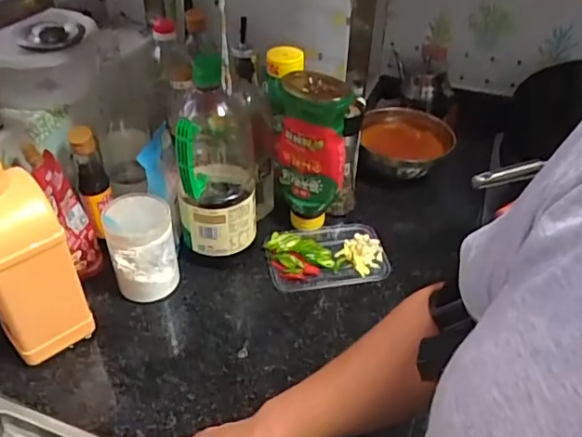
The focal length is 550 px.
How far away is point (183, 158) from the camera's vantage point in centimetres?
67.5

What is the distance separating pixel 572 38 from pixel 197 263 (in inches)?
30.20

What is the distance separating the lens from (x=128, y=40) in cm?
85.2

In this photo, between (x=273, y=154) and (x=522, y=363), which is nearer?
(x=522, y=363)

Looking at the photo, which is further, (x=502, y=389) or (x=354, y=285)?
(x=354, y=285)

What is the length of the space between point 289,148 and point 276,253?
0.151 meters

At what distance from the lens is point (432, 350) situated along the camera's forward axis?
434 mm

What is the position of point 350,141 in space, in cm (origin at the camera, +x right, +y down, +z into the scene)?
(8.7, -11.2, 79.7)

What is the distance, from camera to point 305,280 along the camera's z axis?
0.762 m

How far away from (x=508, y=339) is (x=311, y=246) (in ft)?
1.793

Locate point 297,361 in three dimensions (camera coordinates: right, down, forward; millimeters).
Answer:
(8, 172, 661)

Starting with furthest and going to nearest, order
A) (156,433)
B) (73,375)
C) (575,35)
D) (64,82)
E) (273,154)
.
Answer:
1. (575,35)
2. (273,154)
3. (64,82)
4. (73,375)
5. (156,433)

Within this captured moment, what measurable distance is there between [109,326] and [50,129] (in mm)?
271

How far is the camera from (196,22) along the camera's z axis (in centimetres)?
88.7

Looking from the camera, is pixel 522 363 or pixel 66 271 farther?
pixel 66 271

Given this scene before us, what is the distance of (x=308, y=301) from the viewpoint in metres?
0.736

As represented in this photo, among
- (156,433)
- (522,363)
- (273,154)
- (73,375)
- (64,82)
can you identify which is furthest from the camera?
(273,154)

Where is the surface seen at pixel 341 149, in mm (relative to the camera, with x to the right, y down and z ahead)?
(69, -94, 744)

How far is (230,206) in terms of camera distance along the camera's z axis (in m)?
0.716

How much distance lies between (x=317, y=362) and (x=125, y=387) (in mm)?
227

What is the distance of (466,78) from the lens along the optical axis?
1098mm

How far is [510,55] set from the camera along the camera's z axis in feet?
3.410

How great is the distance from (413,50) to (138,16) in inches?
22.37
